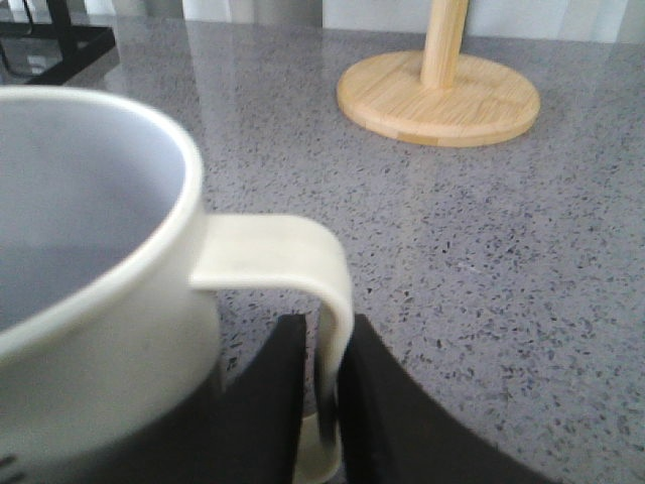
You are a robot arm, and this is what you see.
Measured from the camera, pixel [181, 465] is 2.3 inches away.
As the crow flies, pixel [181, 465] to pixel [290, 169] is 8.4 inches.
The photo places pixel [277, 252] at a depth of 3.2 inches.
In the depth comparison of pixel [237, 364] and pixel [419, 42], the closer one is pixel [237, 364].
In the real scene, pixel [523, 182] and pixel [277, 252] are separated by 8.2 inches, point to point.
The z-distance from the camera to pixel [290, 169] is 10.4 inches.
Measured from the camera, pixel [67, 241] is 4.7 inches away.
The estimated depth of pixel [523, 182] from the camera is 10.1 inches.
